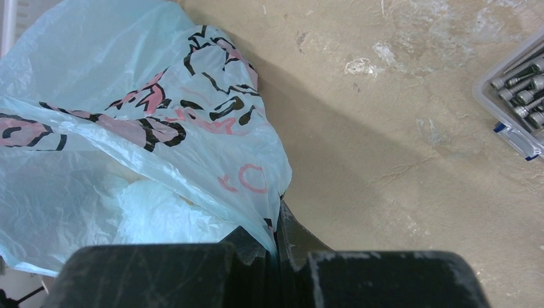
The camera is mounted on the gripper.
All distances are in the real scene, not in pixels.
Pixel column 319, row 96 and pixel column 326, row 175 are 7.4 cm apart.
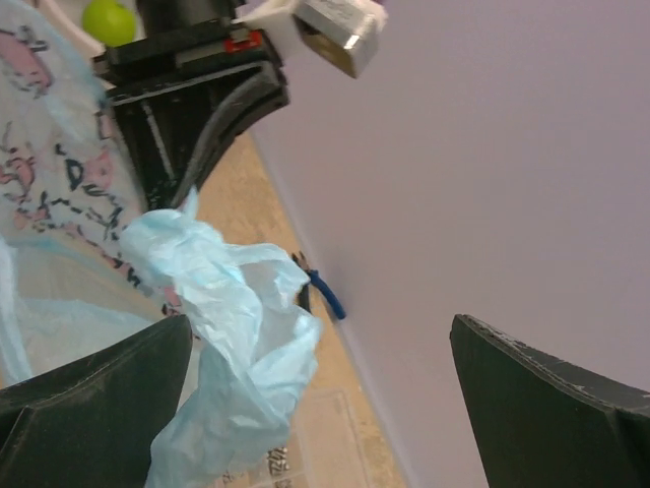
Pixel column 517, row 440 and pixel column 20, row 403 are 9.8 cm apart.
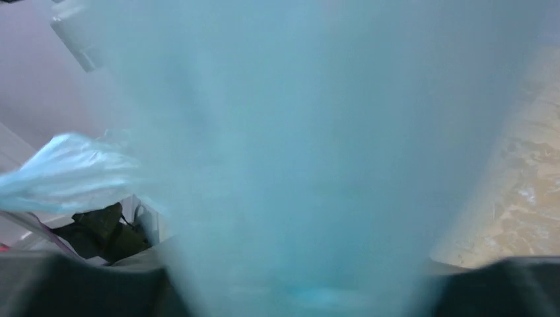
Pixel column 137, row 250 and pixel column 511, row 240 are 54.4 cm apart.
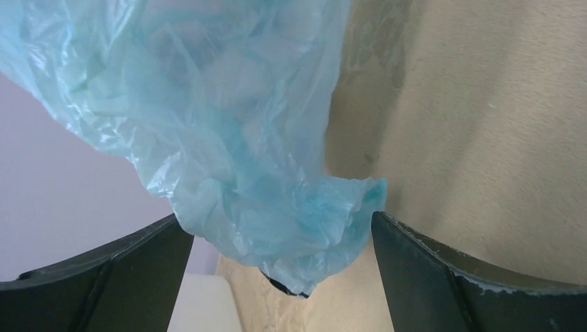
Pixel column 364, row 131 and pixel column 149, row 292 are 17.8 cm apart.
